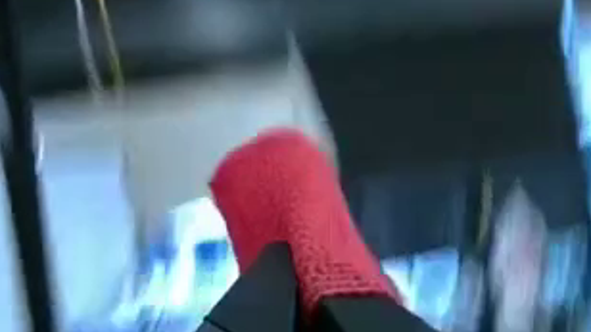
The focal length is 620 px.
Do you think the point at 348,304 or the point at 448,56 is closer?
the point at 348,304

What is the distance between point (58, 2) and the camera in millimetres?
3606

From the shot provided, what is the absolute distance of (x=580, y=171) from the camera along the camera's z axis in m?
3.606

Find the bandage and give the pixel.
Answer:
(294, 225)

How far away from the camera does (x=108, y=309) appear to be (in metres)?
3.401

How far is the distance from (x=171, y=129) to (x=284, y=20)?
0.927 meters

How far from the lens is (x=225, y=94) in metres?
3.651

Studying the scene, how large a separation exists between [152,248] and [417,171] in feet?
5.292

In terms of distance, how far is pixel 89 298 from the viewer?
10.834 feet

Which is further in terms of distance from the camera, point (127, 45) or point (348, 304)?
point (127, 45)

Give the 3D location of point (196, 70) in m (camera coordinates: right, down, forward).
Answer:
(-0.594, -0.569, 3.635)

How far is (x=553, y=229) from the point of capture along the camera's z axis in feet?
11.681

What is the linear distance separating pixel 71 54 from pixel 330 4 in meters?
1.574

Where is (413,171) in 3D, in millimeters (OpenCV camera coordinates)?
(659, 33, 3597)

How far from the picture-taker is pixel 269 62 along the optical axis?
3638mm

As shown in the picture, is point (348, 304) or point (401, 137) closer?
point (348, 304)

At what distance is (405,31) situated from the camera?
11.815 ft

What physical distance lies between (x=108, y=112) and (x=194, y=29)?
71.8 cm
